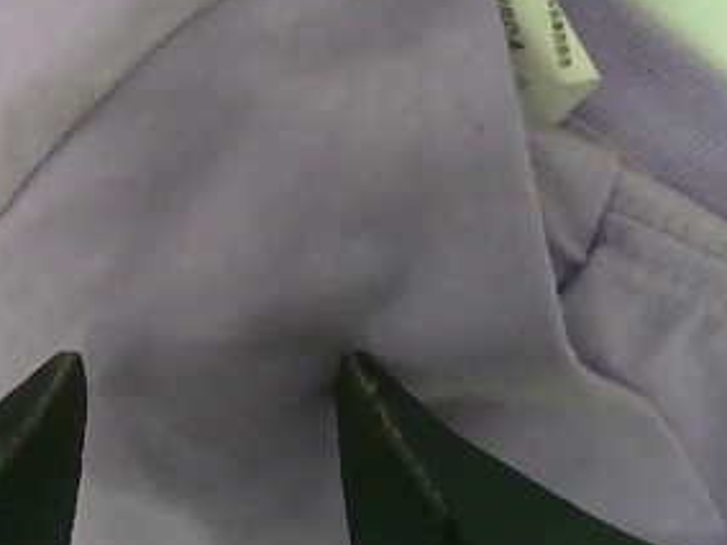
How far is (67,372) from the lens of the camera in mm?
132

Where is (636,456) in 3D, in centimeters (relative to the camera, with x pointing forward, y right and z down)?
(14.9, 3.8, 2.6)

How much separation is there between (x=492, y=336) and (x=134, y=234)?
0.054 m

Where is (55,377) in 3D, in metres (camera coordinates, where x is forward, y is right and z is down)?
(0.127, -0.040, 0.014)

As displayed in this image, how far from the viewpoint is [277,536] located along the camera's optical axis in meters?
0.161

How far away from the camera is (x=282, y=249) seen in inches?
5.64

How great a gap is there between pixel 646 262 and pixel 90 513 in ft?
0.312

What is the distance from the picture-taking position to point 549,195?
0.458 ft

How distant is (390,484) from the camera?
0.109 m

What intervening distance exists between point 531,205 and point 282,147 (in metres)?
0.034

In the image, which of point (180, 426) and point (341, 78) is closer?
point (341, 78)

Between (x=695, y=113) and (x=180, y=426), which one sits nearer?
(x=695, y=113)

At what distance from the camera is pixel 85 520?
0.539 ft

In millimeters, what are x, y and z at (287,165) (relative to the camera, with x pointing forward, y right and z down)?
(140, -11, -15)

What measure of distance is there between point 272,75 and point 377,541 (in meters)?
0.062

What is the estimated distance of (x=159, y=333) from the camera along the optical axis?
15.1 cm

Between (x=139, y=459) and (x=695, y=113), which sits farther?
(x=139, y=459)

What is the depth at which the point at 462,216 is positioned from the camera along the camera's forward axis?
139 mm

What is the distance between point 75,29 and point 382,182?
0.160 feet

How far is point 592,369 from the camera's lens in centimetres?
14.7
